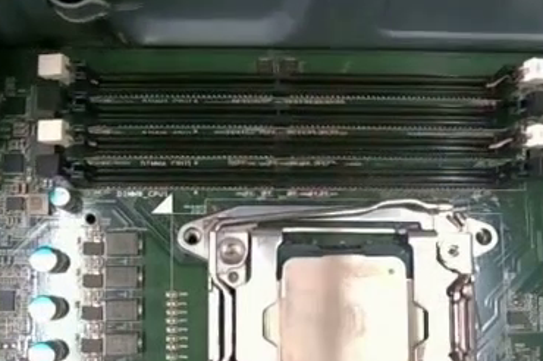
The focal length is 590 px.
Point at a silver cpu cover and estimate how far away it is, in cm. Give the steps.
Pixel: (238, 329)
Opposite edges: (208, 330), (473, 323)
Span in the image = sqrt((473 - 208)^2 + (330 - 323)^2) = 265 px
Physical span ≈ 8.2 cm
Depth = focal length * physical span / span in the image = 590 * 8.2 / 265 = 18.3 cm
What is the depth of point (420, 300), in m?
0.179
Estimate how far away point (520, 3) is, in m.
0.169
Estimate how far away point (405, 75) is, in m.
0.190
